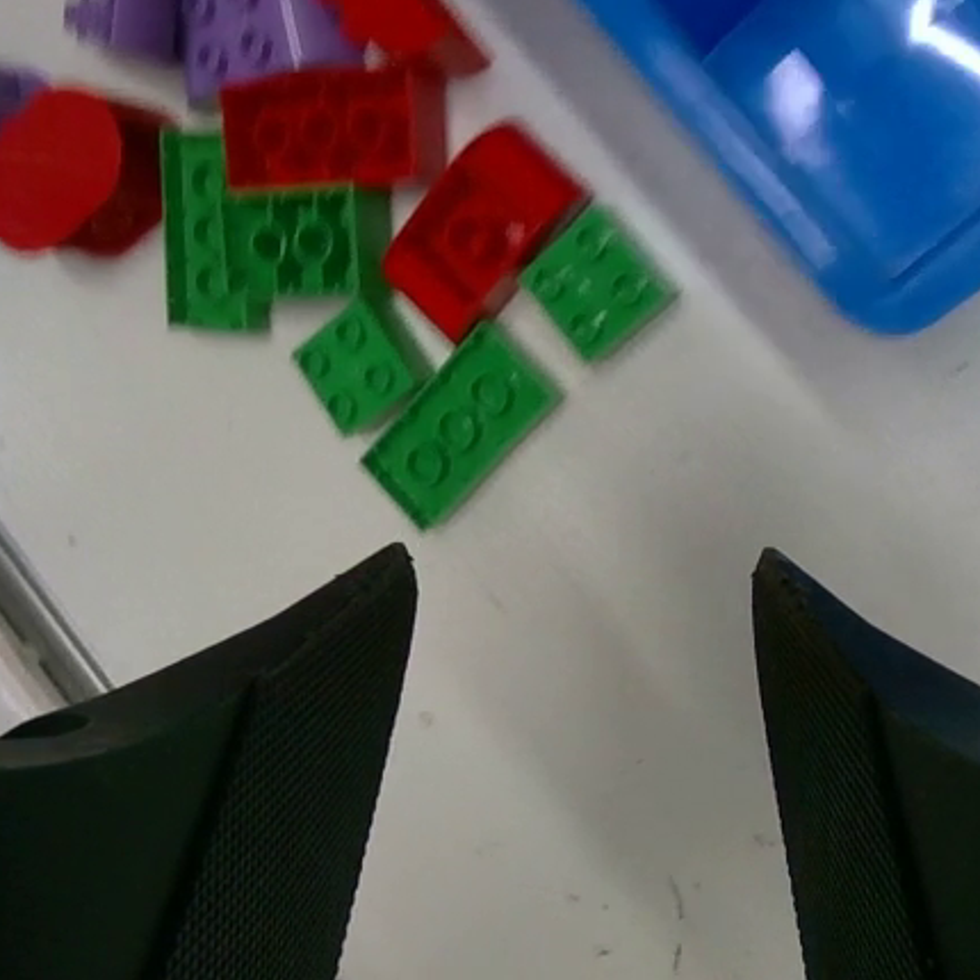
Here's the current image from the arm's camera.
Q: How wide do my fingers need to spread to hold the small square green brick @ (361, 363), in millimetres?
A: 33 mm
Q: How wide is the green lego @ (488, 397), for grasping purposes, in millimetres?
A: 33 mm
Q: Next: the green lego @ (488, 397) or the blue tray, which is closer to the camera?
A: the blue tray
